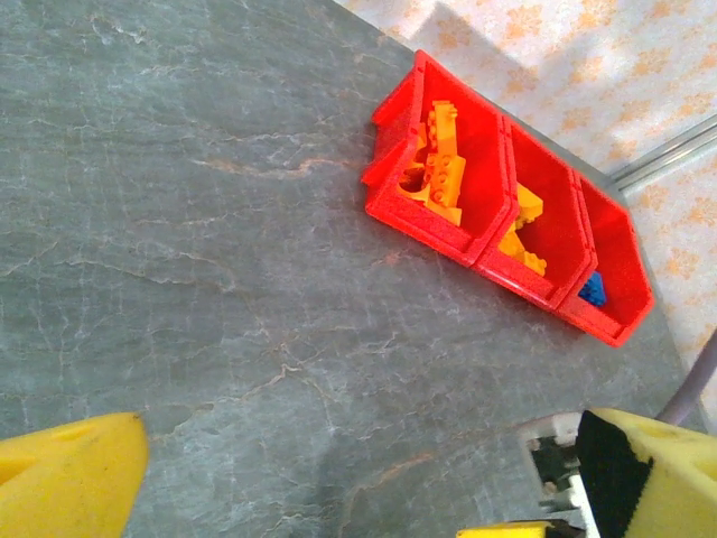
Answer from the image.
[request] Could you tell me how far to the left or right the containers at 417,214 is from the fingers, in millimeters?
[reply] 50 right
[request] What's the approach-axis offset to the containers at 417,214 from the fingertips, in millimeters? Digits only.
[reply] 299
